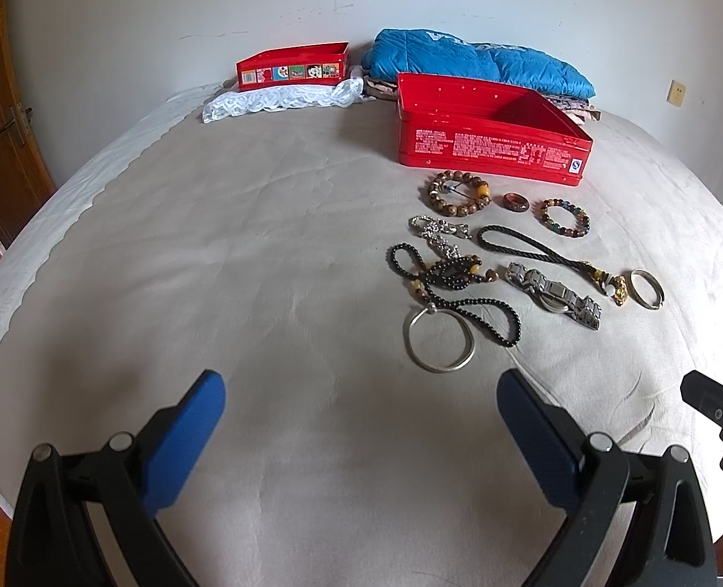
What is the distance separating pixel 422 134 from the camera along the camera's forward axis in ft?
1.09

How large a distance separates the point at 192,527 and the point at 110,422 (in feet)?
0.31

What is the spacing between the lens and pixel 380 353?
0.21 metres

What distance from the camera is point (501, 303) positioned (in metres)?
0.23

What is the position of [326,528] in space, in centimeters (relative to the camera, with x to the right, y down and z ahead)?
(-1.8, 12.1, 13.8)

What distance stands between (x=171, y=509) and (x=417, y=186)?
35.1cm

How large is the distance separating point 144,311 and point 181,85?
0.90 m

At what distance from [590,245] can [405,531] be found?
30.4 cm

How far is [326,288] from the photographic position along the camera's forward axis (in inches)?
9.54

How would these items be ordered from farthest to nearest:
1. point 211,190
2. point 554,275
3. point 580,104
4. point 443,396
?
point 580,104, point 211,190, point 554,275, point 443,396

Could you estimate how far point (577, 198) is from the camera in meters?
0.33

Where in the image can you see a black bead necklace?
(453, 286)

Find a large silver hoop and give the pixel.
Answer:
(439, 339)

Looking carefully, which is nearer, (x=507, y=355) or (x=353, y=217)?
(x=507, y=355)

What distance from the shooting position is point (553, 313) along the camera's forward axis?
22.2 cm

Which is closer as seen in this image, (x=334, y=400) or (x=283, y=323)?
(x=334, y=400)

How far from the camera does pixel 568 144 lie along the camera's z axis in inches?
12.28

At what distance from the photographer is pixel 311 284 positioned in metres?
0.24

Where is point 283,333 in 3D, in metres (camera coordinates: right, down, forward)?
(-0.052, 0.027, 0.217)
